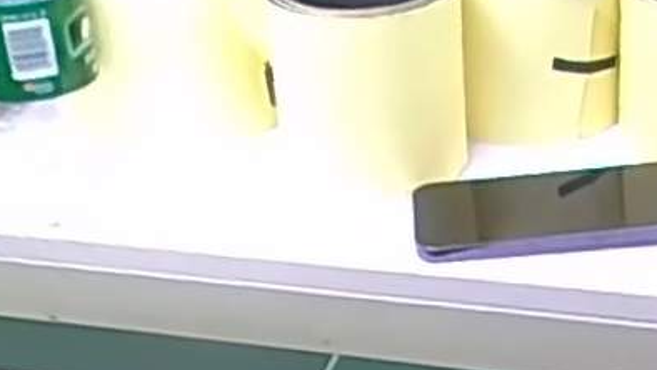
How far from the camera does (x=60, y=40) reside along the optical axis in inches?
23.20

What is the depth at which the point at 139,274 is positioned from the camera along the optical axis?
61.5 centimetres

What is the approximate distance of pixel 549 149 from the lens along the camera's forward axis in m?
0.623

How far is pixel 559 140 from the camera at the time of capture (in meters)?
0.631

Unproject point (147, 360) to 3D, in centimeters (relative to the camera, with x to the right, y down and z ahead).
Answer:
(-19.6, 19.3, 124.2)

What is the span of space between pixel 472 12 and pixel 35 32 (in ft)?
0.754

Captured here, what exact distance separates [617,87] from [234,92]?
224 millimetres

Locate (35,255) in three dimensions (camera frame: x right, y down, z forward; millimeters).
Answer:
(-156, 38, 612)

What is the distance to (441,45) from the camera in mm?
588

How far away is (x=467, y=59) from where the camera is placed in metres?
0.605

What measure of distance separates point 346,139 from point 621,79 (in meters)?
0.166

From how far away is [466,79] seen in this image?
61.1 centimetres

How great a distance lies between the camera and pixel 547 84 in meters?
0.610

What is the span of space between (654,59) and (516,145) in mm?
96

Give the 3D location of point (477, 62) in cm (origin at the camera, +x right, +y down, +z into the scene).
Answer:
(8.5, -7.0, 60.6)

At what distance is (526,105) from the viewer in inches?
24.31

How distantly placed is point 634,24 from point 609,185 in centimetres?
10.7
